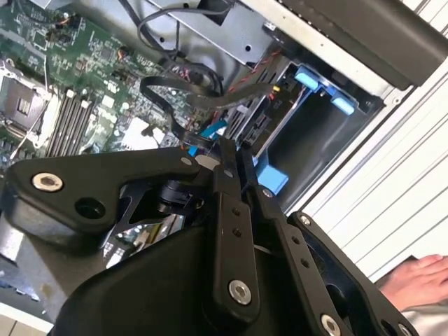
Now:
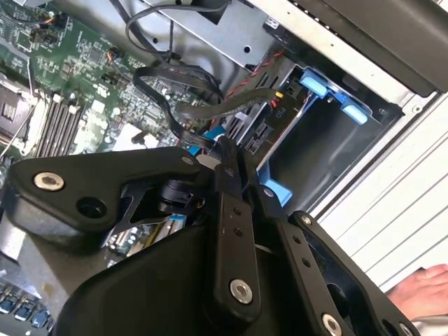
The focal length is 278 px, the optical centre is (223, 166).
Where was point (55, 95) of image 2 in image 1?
[69, 91]
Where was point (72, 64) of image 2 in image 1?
[84, 61]
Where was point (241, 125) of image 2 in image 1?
[242, 118]
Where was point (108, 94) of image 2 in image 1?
[117, 89]
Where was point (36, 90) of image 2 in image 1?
[50, 86]
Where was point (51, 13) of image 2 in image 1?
[66, 15]
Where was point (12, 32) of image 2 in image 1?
[29, 32]
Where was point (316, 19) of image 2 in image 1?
[309, 23]
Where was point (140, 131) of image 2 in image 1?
[147, 124]
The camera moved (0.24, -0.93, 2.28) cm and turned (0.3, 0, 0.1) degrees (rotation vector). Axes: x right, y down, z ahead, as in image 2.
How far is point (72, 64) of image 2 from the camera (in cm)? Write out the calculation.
Match in image 1: (84, 61)
Lens distortion: small
Without the rotation = (84, 61) rotated by (-0.3, 0, -0.1) degrees = (84, 63)
Parallax in x = 84 - 72 = 12 px
Pixels from centre = 84 - 223 = -139 px
Depth = (focal length * move right - pixels from centre * move ahead) / parallax = (278 * 0.24 - (-139) * 2.28) / 12 = (66.72 - (-316.92)) / 12 = 383.64 / 12 = 32.0 cm
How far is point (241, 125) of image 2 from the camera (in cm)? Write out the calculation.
Match in image 1: (242, 118)
Lens distortion: small
Without the rotation = (242, 118) rotated by (-0.3, 0, -0.1) degrees = (242, 119)
Parallax in y = 119 - 125 = -6 px, too small to triangulate
Estimated depth ~ 21.7 cm
